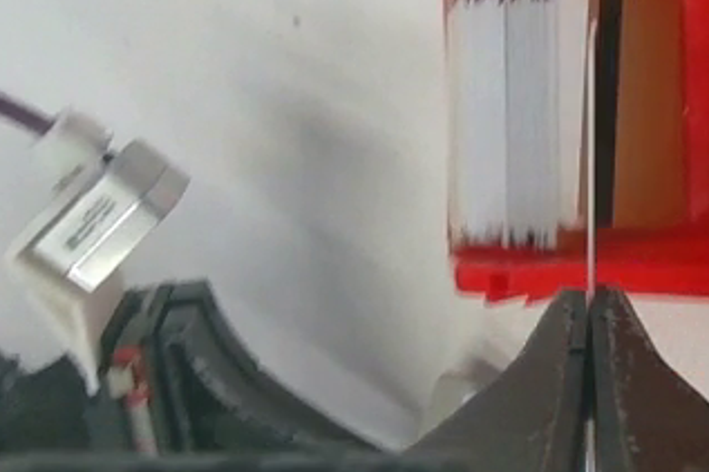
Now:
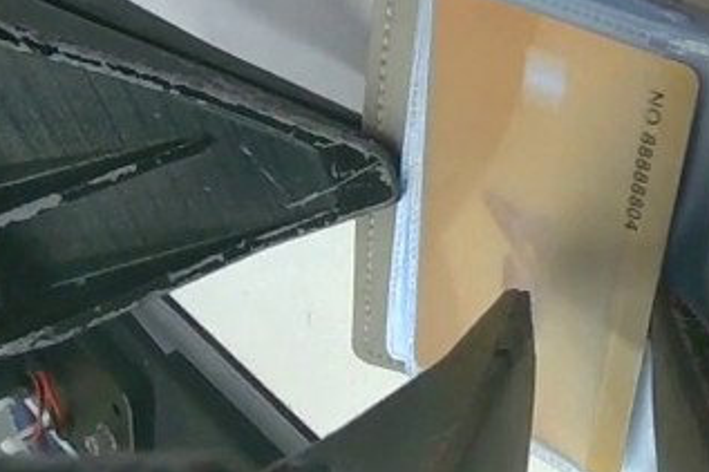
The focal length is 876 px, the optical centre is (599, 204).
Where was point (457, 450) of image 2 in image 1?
on the gripper
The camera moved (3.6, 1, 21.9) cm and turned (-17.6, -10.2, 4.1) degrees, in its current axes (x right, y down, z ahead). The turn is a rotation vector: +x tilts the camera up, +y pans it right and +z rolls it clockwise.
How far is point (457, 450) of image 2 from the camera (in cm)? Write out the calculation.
Match in image 1: it moves with the camera, so can't triangulate
Depth by eye ≈ 8.0 cm
